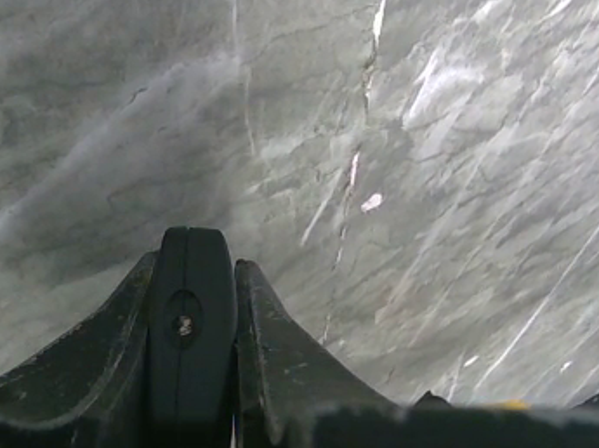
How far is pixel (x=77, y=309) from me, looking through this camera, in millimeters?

It's roughly 151 millimeters from the lens.

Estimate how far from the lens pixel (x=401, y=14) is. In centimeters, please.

It's about 14.8 centimeters away.

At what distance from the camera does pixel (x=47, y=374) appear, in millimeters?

Somewhere near 82 millimeters.

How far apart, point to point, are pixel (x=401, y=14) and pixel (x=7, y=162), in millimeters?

88 millimeters or so.

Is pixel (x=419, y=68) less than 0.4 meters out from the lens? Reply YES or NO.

YES

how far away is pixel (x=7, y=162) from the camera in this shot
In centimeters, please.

It's about 11.7 centimeters away.

